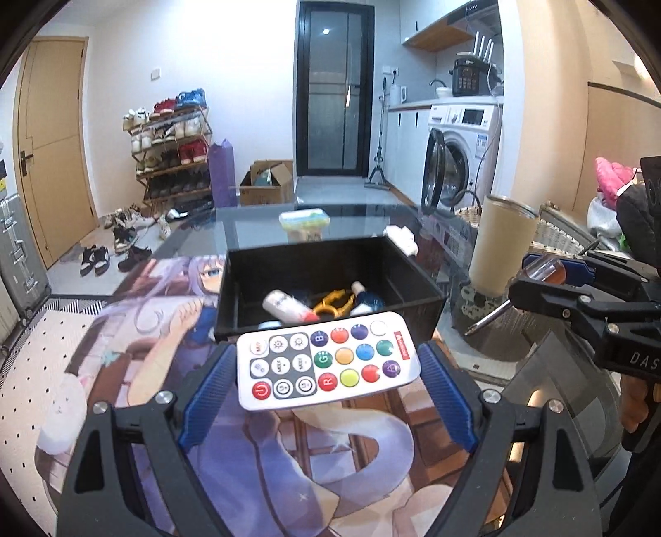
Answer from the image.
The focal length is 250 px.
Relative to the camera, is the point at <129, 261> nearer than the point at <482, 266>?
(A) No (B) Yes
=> (A) No
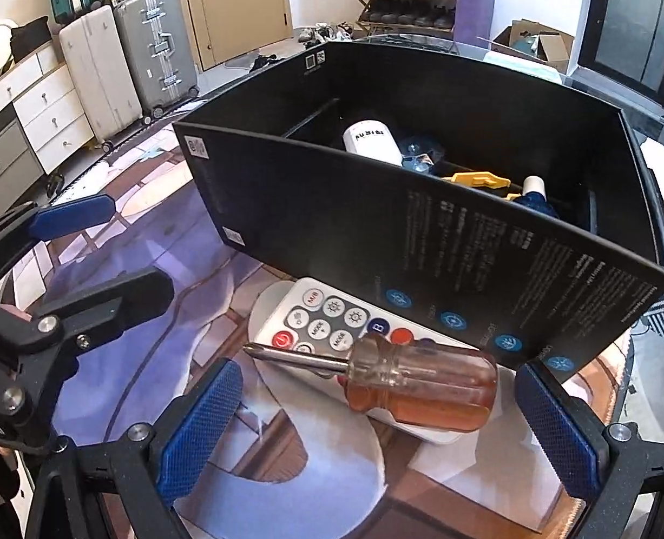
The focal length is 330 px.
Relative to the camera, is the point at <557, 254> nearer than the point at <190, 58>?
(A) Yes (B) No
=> (A) Yes
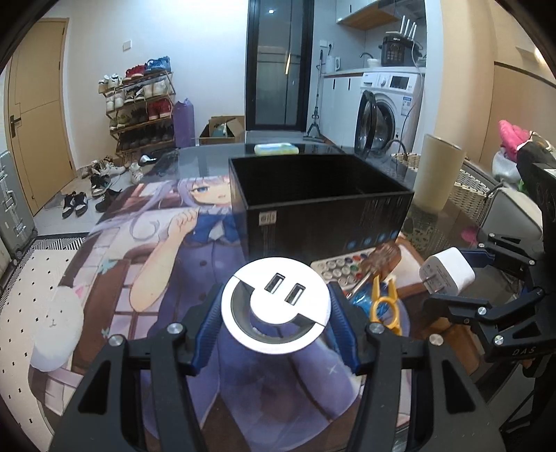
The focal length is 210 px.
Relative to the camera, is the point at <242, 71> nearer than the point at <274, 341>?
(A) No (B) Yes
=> (A) No
